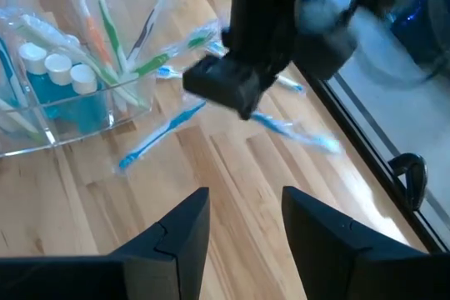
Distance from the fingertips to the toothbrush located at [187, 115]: 29.2 cm.
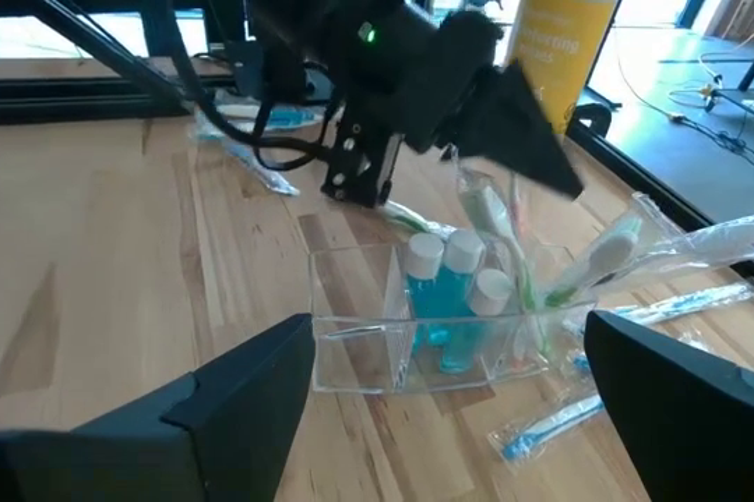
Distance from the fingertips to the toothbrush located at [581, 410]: 23.5 cm.
